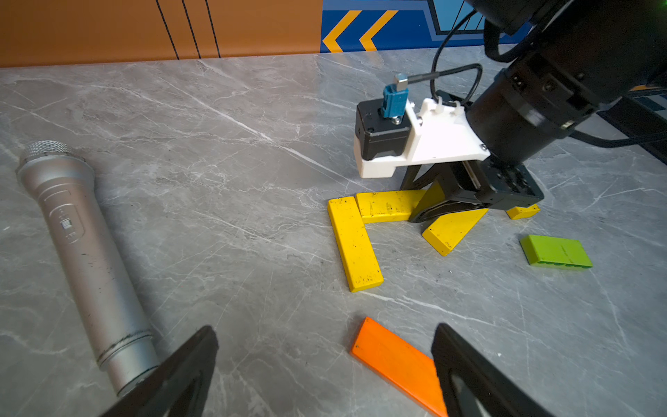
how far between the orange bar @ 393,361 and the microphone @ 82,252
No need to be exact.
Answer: The distance of the orange bar @ 393,361 from the microphone @ 82,252 is about 25 centimetres.
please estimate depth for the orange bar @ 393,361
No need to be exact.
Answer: The photo places the orange bar @ 393,361 at a depth of 18 centimetres.
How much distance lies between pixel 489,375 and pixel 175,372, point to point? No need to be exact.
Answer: The estimated distance from pixel 175,372 to pixel 489,375 is 9 centimetres.
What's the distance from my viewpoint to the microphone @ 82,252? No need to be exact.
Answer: The camera sees the microphone @ 82,252 at a depth of 18 centimetres.
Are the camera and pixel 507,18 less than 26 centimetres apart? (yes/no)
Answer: Yes.
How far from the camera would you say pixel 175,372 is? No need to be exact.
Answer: The distance between the lens and pixel 175,372 is 7 centimetres.
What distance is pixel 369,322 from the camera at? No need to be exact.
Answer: The distance between the lens and pixel 369,322 is 19 centimetres.
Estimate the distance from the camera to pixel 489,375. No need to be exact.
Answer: From where the picture was taken, pixel 489,375 is about 7 centimetres away.
